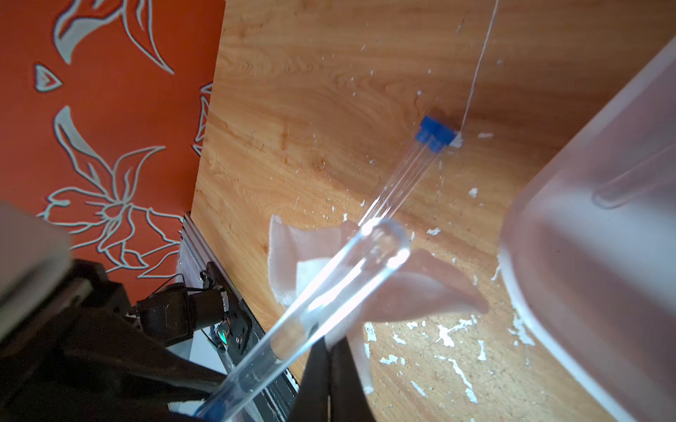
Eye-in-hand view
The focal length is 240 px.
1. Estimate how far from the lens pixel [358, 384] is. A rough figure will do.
7 cm
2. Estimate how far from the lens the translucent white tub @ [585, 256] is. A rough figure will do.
15 cm
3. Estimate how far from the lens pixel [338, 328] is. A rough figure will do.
8 cm
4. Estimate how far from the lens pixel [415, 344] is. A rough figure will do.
22 cm
